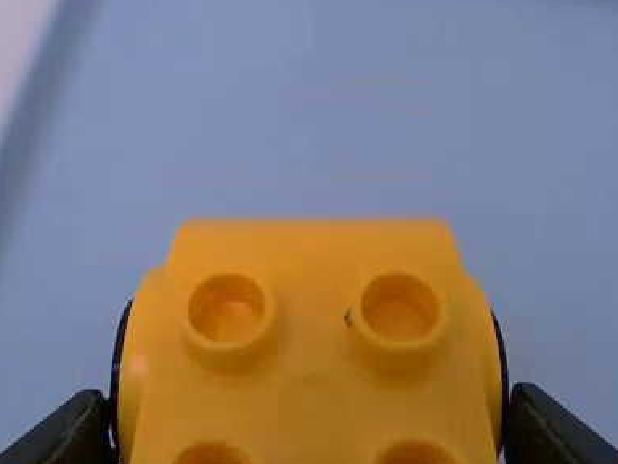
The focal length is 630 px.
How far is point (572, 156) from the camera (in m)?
0.183
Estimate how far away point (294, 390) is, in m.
0.078
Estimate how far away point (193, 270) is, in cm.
8.7
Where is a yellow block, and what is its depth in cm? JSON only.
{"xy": [312, 387], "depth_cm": 7.8}
